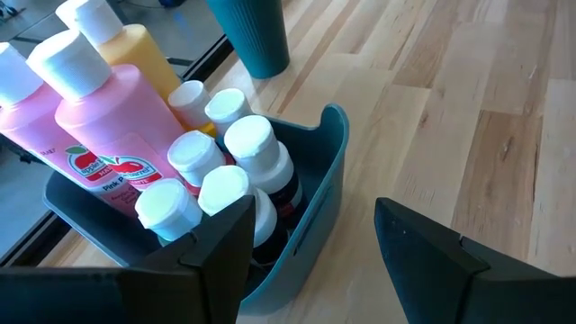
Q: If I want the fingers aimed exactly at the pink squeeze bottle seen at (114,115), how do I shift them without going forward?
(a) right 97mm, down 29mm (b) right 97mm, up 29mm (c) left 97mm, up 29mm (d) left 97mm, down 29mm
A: c
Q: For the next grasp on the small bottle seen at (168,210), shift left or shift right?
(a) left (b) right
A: a
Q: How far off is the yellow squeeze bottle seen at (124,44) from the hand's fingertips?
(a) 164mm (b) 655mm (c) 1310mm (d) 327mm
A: a
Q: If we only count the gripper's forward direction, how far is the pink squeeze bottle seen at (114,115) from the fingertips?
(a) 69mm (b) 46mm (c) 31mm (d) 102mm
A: b
